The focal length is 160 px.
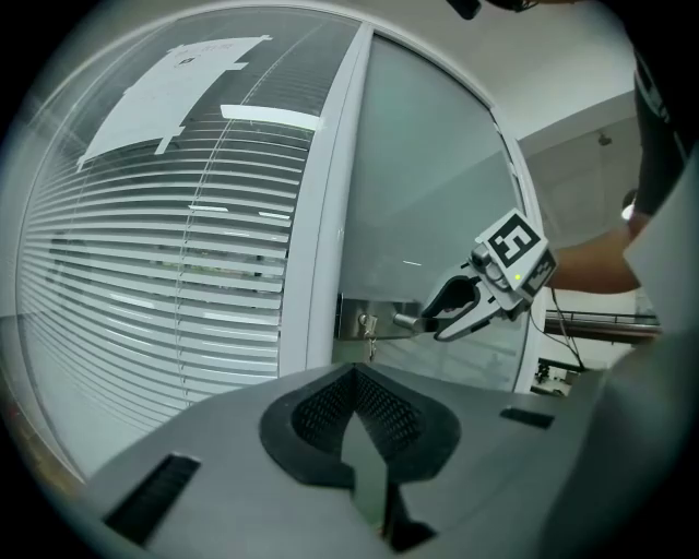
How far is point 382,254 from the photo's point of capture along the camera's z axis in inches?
10.89

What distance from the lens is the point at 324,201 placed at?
196 mm

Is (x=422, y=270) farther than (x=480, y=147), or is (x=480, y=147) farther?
(x=480, y=147)

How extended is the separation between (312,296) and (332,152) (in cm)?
20.3

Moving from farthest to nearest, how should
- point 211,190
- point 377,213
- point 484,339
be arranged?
point 484,339
point 377,213
point 211,190

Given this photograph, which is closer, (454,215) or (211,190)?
(211,190)

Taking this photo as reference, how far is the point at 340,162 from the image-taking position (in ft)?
0.671

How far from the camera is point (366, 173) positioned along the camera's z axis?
27.1 centimetres

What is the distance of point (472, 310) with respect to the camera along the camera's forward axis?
0.600 feet

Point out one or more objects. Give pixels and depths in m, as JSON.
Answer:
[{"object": "key", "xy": [368, 328], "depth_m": 0.245}]

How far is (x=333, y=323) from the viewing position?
0.203 m

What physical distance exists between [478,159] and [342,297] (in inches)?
28.13

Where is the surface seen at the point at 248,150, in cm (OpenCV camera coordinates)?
(-15.7, -19.9, 18.9)

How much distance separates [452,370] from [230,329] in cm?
47.3

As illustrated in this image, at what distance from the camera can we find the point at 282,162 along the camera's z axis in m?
0.208

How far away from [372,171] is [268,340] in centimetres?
33.1

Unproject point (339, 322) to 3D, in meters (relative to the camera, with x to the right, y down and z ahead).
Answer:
(-0.017, 0.061, 0.233)

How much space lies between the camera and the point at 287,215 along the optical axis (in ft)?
0.697
